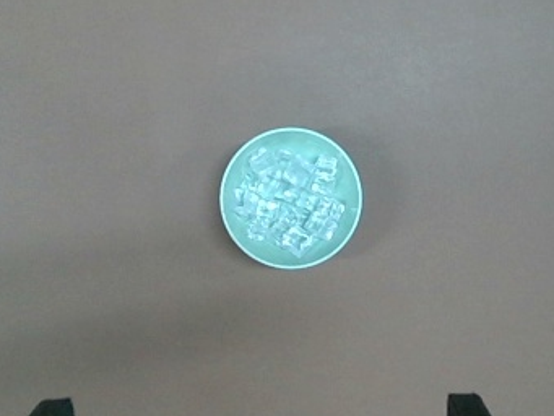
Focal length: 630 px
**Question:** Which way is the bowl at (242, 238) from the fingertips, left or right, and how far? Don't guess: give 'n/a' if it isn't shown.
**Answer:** Maybe 4.4 centimeters to the left.

